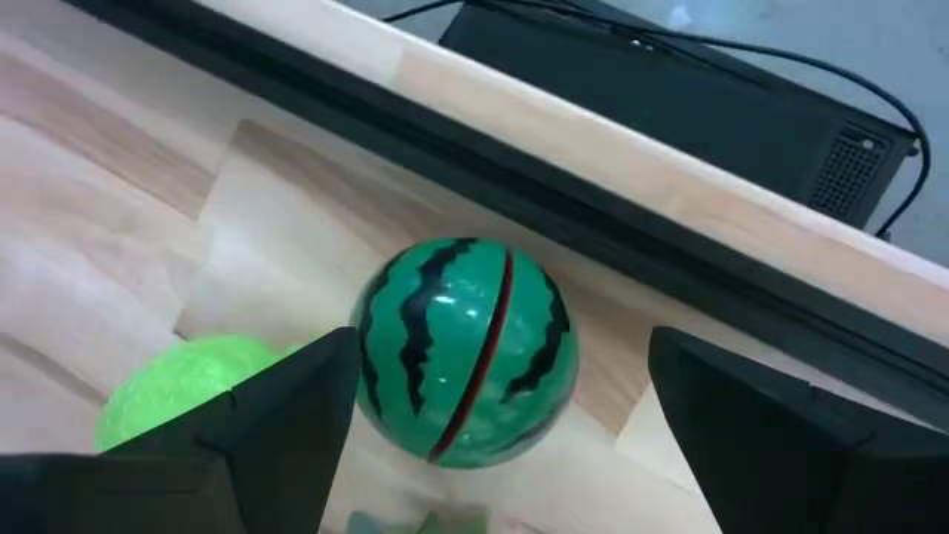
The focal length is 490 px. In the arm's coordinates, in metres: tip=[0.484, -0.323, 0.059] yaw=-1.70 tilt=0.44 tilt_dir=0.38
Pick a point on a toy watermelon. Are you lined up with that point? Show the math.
Toy watermelon: at (463, 352)
Where the gripper would land: (519, 347)
Gap right in the image ≈ -0.012 m
Gap up in the image ≈ -0.002 m
Image right, in the arm's axes = (cos(yaw), sin(yaw)) = (cos(-1.70), sin(-1.70)) = (-0.129, -0.992)
Image up, in the arm's axes = (-sin(yaw), cos(yaw)) = (0.992, -0.129)
Move = gap right · image right + gap up · image up = -0.012 · (-0.129, -0.992) + (-0.002) · (0.992, -0.129) = (0.000, 0.012) m
Target = tip + move = (0.484, -0.323) + (0.000, 0.012) = (0.484, -0.311) m
Length of the move = √(0.000² + 0.012²) = 0.012 m
Lined up (within 0.02 m)? 0.012 < 0.02, so yes
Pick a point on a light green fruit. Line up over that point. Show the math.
Light green fruit: at (186, 389)
Where the gripper would land: (519, 347)
Gap right in the image ≈ -0.100 m
Gap up in the image ≈ -0.018 m
Image right, in the arm's axes = (cos(yaw), sin(yaw)) = (cos(-1.70), sin(-1.70)) = (-0.129, -0.992)
Image up, in the arm's axes = (-sin(yaw), cos(yaw)) = (0.992, -0.129)
Move = gap right · image right + gap up · image up = -0.100 · (-0.129, -0.992) + (-0.018) · (0.992, -0.129) = (-0.005, 0.102) m
Target = tip + move = (0.484, -0.323) + (-0.005, 0.102) = (0.479, -0.221) m
Length of the move = √((-0.005)² + 0.102²) = 0.102 m
Already lined up (within 0.02 m)? 0.102 ≥ 0.02, so no
